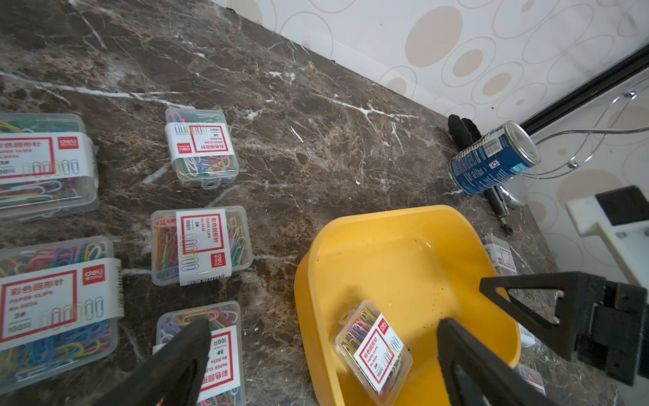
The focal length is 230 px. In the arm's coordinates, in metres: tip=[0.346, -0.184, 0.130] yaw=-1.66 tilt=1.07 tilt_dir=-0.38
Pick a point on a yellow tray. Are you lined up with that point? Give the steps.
Yellow tray: at (409, 258)
Spot straight below the gripper: (252, 337)
Offset right in the picture ≈ 0.190 m
Offset up in the picture ≈ 0.086 m
Picture right, in the arm's axes = (cos(yaw), sin(yaw)) = (cos(-1.66), sin(-1.66)) = (-0.089, -0.996)
Picture up, in the arm's axes = (-sin(yaw), cos(yaw)) = (0.996, -0.089)
Move = offset right × picture right + offset up × picture up = 0.190 × (-0.089, -0.996) + 0.086 × (0.996, -0.089) = (0.069, -0.197) m
New position = tip + move = (0.346, -0.184) + (0.069, -0.197) = (0.415, -0.381) m
Length of the move = √(0.069² + (-0.197)²) = 0.209 m
Lined up (within 0.02 m)? 0.209 ≥ 0.02, so no
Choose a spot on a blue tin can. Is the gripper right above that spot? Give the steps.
Blue tin can: at (503, 154)
Spot straight below the gripper: (252, 337)
Offset right in the picture ≈ 0.358 m
Offset up in the picture ≈ 0.253 m
Picture right, in the arm's axes = (cos(yaw), sin(yaw)) = (cos(-1.66), sin(-1.66)) = (-0.089, -0.996)
Picture up, in the arm's axes = (-sin(yaw), cos(yaw)) = (0.996, -0.089)
Move = offset right × picture right + offset up × picture up = 0.358 × (-0.089, -0.996) + 0.253 × (0.996, -0.089) = (0.220, -0.379) m
New position = tip + move = (0.346, -0.184) + (0.220, -0.379) = (0.566, -0.563) m
Length of the move = √(0.220² + (-0.379)²) = 0.438 m
Lined up (within 0.02 m)? 0.438 ≥ 0.02, so no
